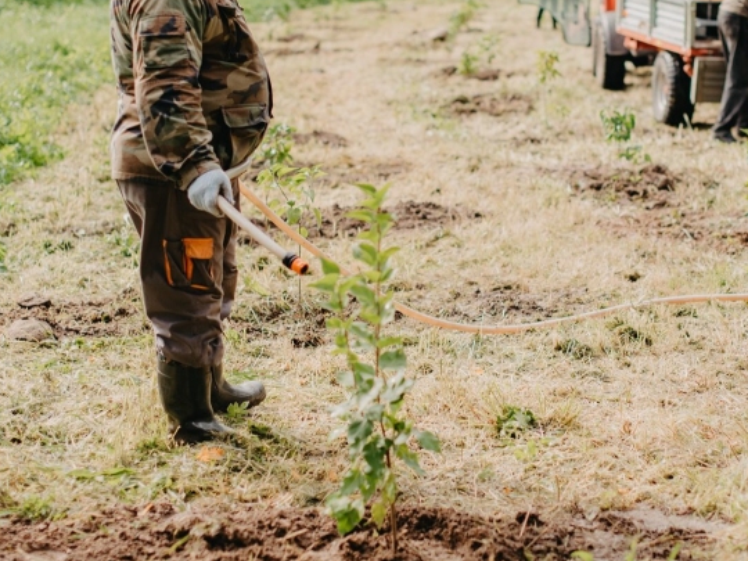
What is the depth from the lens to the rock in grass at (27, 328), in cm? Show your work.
Edges: (4, 330), (54, 330)
Physical size across the view ≈ 22.3 cm
Size in the image = 54 - 4 = 50 px
Focal length ≈ 1150 px
Distance = focal length · physical size / size in the image = 1150 · 22.3 / 50 = 512.9 cm
